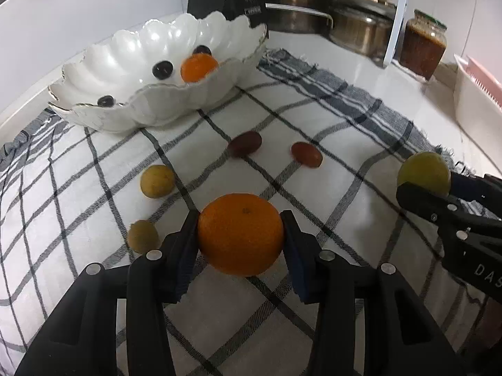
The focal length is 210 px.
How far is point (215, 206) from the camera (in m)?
0.10
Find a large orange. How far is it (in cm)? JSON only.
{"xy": [239, 226], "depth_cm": 9.4}
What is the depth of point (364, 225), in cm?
13.9
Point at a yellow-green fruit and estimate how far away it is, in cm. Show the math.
Location: (158, 177)
Endpoints: (157, 165), (157, 198)
Size in pixels = 198 - 165 = 33 px
True size ≈ 2.5 cm
Depth = focal length * true size / size in pixels = 210 * 2.5 / 33 = 15.9 cm
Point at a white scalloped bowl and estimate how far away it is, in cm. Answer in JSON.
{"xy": [116, 68], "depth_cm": 28.2}
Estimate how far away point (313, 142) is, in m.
0.19
